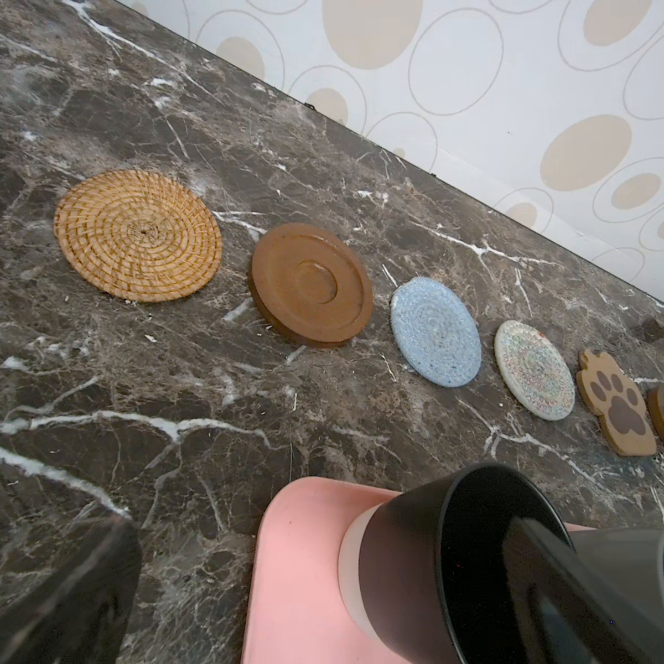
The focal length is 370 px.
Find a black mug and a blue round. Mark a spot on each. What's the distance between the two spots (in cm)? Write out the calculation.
Black mug: at (422, 565), depth ≈ 15.2 cm
Blue round: at (436, 335), depth ≈ 35.1 cm
Offset in the image plane ≈ 10.8 cm
Depth offset = 35.1 − 15.2 = 19.9 cm
Total distance = √(offset in the image plane² + depth offset²) = √(10.8² + 19.9²) = 22.6 cm
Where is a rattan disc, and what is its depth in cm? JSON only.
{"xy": [138, 233], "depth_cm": 26.2}
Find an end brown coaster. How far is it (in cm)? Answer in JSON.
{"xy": [662, 397], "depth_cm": 48.7}
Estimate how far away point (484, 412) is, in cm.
34.5
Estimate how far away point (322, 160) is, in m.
0.401
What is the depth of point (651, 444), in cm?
43.4
